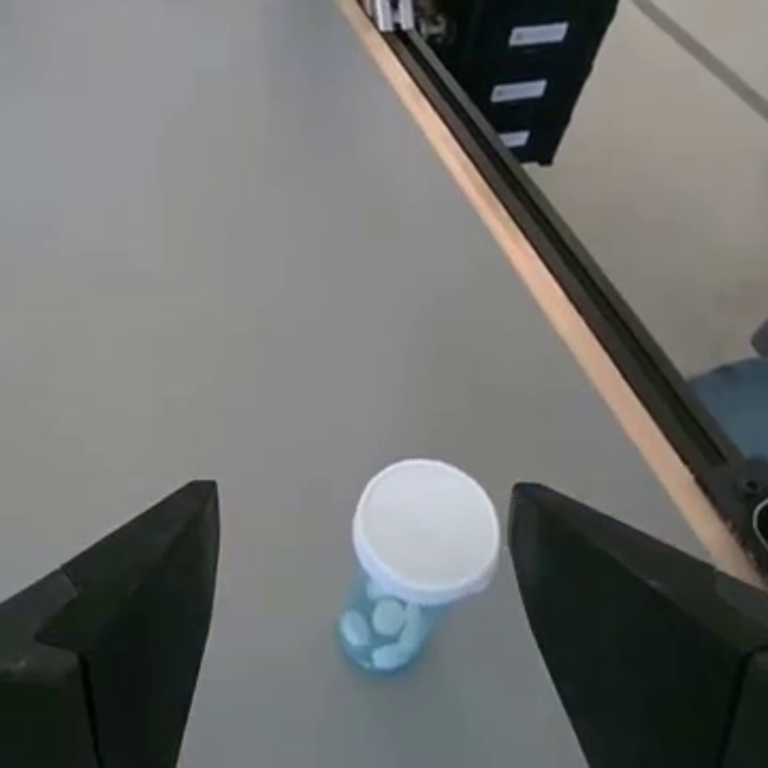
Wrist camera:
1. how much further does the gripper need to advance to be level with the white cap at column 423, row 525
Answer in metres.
0.011 m
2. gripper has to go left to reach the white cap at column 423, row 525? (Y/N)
N
